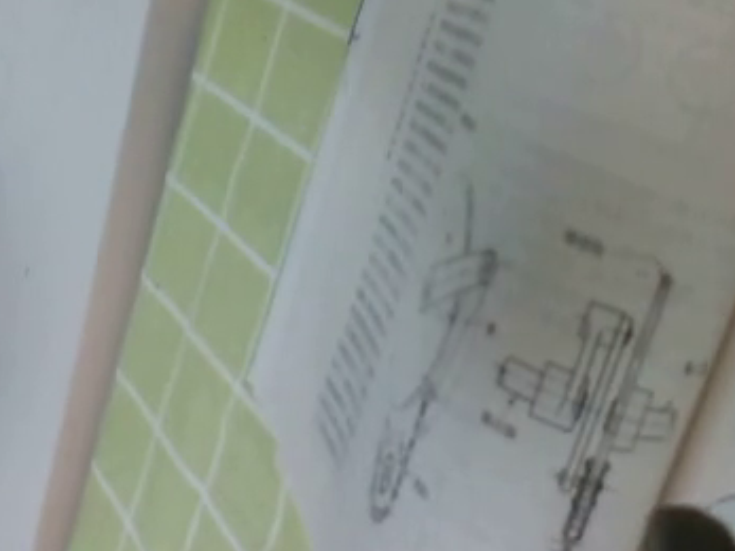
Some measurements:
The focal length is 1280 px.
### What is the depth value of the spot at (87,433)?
0.574 m

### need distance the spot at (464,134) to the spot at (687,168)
0.063 m

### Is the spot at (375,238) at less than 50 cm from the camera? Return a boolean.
True

